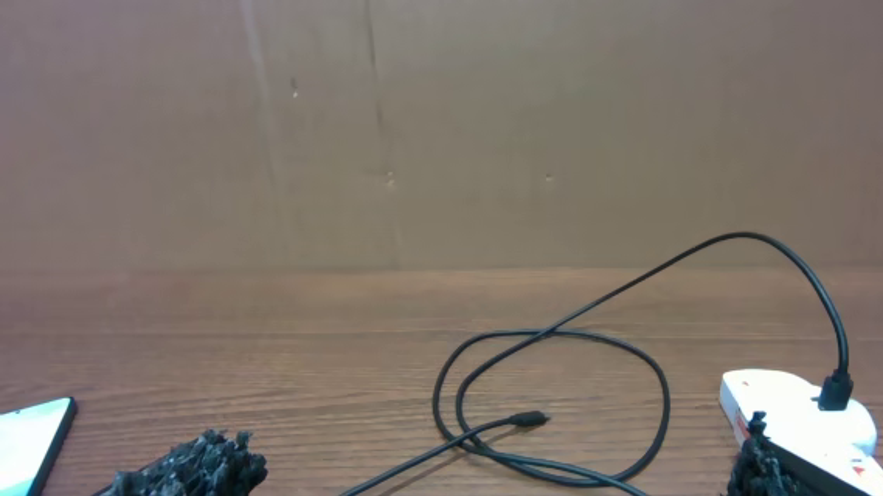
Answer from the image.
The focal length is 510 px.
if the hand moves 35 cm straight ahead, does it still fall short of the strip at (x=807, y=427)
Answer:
no
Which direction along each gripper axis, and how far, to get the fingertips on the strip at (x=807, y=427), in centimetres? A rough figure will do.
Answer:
right: 18; down: 12; forward: 15
